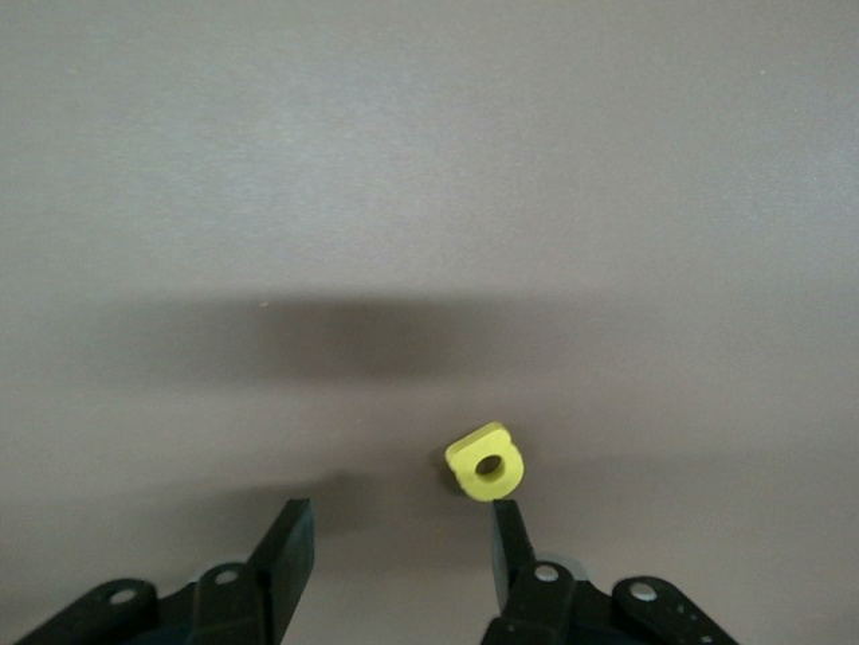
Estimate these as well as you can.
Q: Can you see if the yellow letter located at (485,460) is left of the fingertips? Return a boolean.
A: false
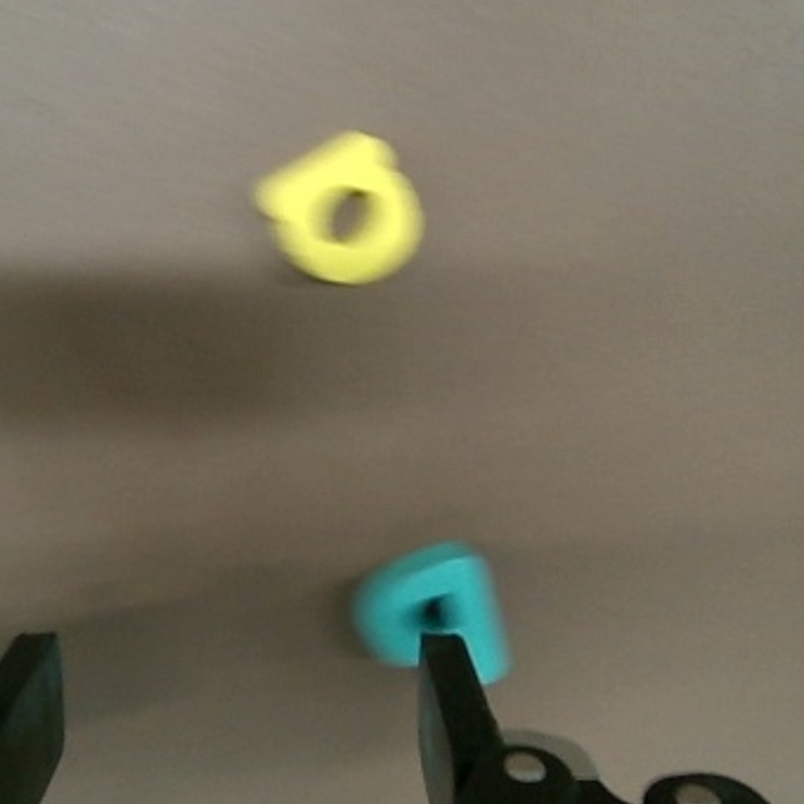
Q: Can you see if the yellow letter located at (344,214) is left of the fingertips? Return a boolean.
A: false
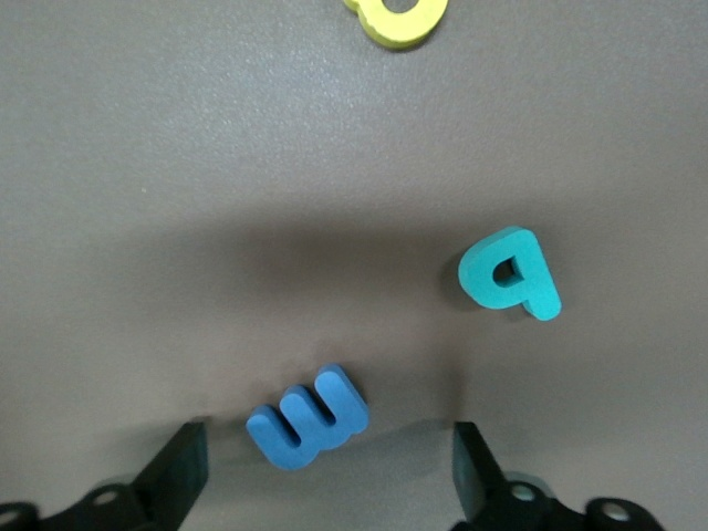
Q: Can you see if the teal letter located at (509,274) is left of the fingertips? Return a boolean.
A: false
